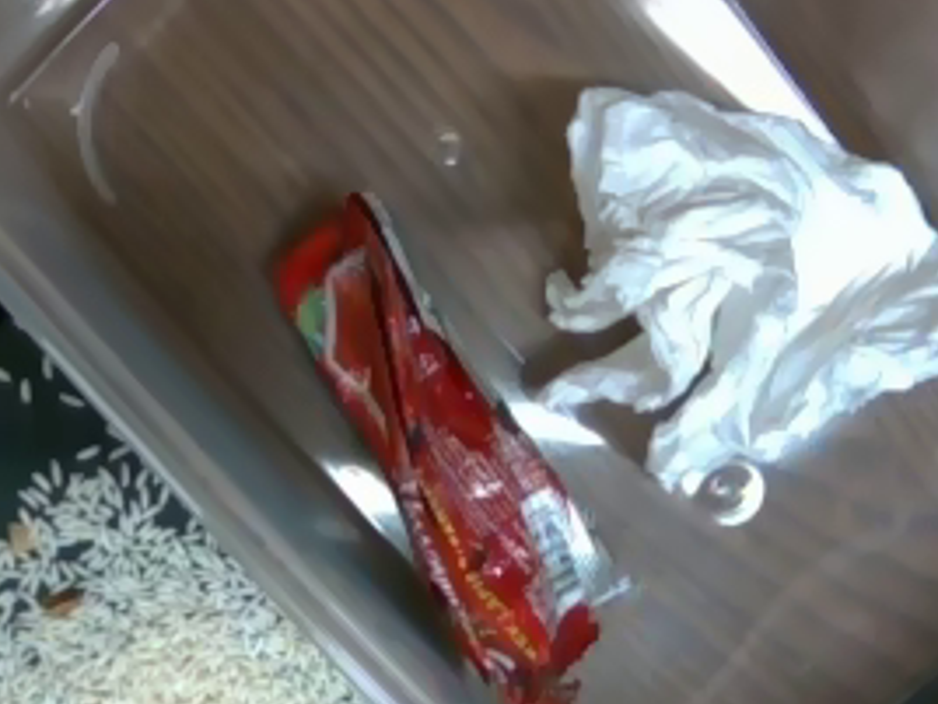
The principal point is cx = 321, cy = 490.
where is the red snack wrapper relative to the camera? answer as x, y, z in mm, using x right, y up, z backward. (47, -18, -284)
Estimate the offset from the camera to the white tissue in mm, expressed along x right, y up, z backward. (111, 42, -259)
